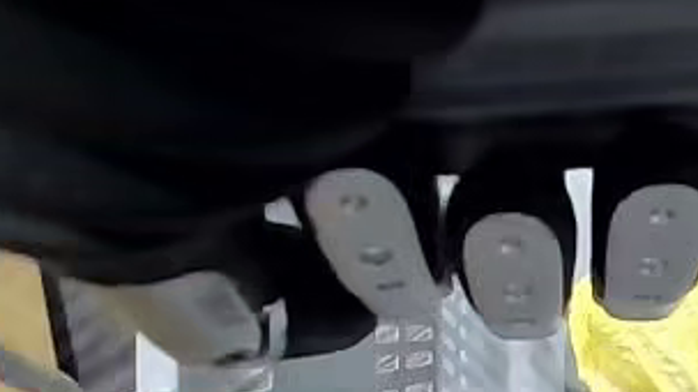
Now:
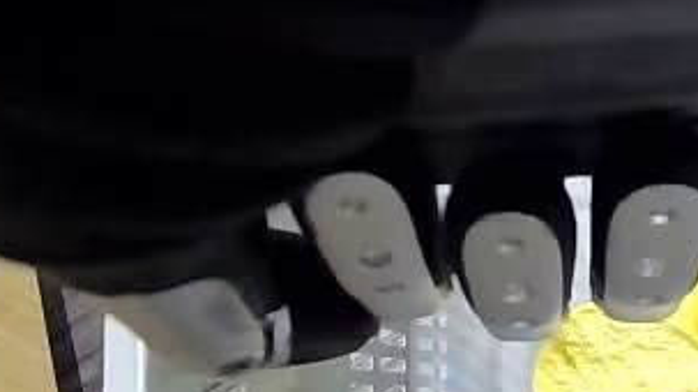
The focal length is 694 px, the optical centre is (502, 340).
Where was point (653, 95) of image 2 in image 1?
on the gripper
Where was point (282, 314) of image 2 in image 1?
on the gripper
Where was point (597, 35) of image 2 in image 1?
on the gripper
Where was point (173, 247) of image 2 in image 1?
on the gripper
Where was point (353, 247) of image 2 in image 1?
on the gripper
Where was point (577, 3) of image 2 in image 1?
on the gripper
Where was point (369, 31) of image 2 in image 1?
on the gripper
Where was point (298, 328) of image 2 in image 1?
on the gripper
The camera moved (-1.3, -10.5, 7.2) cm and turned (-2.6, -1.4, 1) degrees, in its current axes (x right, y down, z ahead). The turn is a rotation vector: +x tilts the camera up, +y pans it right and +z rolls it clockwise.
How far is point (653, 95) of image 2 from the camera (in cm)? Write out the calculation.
Match in image 1: it moves with the camera, so can't triangulate
Depth by eye ≈ 7.0 cm
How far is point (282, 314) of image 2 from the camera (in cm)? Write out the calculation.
Match in image 1: it moves with the camera, so can't triangulate
Depth by eye ≈ 9.6 cm
